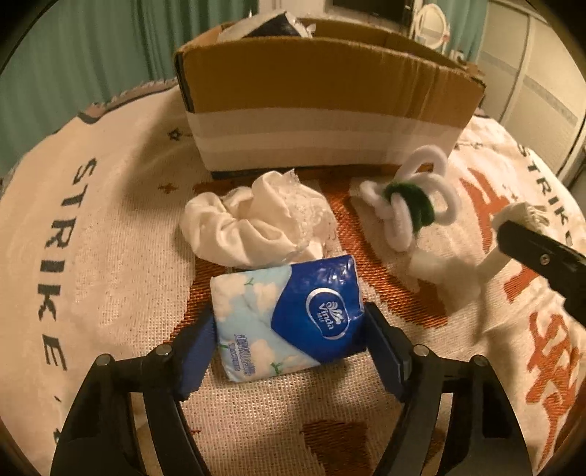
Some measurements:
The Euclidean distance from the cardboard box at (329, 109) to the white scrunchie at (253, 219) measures 7.5 cm.
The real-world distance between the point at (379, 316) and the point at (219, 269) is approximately 9.1 cm.
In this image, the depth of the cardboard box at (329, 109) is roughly 10.9 cm.
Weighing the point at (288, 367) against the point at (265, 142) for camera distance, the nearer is the point at (288, 367).
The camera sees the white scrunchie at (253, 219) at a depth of 11.0 cm.
